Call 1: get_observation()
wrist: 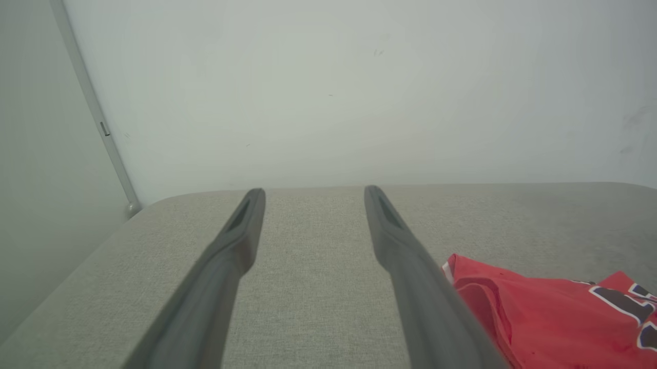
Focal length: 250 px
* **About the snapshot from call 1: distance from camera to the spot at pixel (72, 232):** 523 mm.
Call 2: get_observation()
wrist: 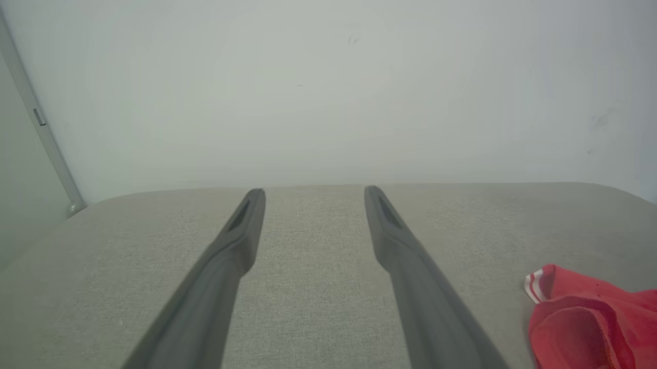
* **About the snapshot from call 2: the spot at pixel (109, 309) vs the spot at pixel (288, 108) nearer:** The spot at pixel (109, 309).
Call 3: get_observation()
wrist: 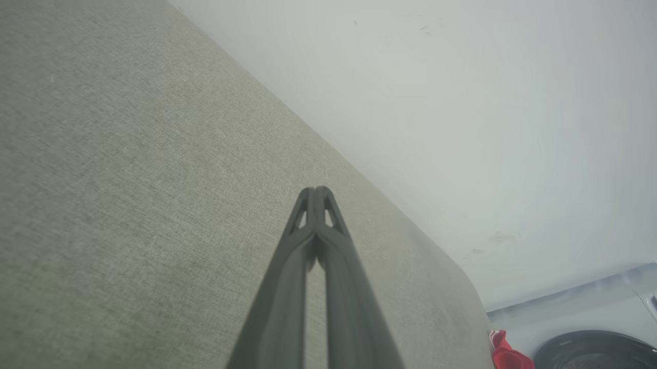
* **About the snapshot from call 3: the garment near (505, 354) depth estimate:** 467 mm.
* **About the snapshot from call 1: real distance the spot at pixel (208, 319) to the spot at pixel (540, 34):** 774 mm.
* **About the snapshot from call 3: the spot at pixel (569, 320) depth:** 920 mm.
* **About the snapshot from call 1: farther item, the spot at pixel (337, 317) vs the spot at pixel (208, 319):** The spot at pixel (337, 317).
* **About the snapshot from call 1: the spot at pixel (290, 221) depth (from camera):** 400 mm.
